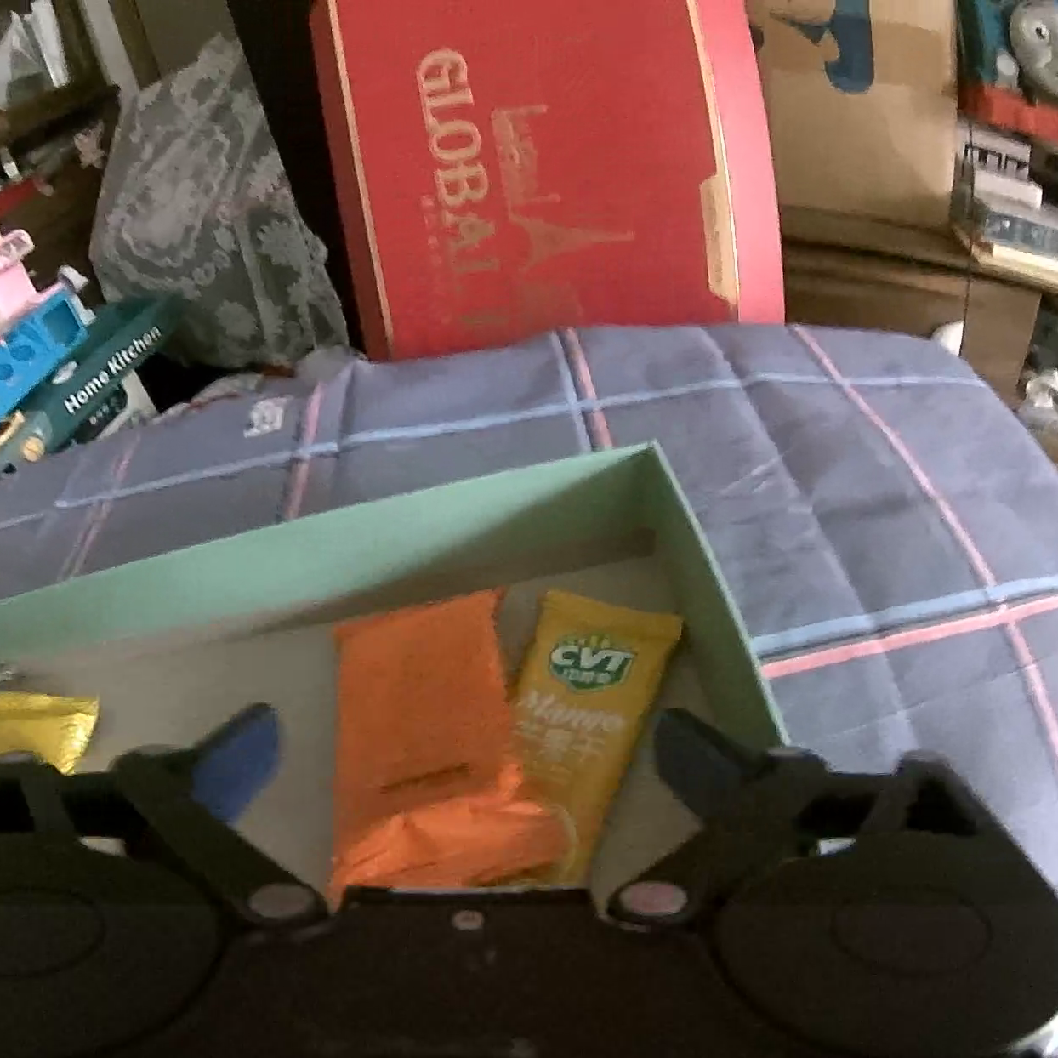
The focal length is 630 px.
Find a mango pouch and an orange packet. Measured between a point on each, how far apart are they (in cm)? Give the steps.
Mango pouch: at (587, 706), depth ≈ 20.0 cm
Orange packet: at (424, 706), depth ≈ 20.1 cm
Offset in the image plane ≈ 5.3 cm
Depth offset = 20.1 - 20.0 = 0.1 cm
Distance = √(offset in the image plane² + depth offset²) = √(5.3² + 0.1²) = 5.3 cm
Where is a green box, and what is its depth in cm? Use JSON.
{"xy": [305, 543], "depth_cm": 23.2}
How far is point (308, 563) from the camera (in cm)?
23.9
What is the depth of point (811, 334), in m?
0.347
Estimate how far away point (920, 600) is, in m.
0.204
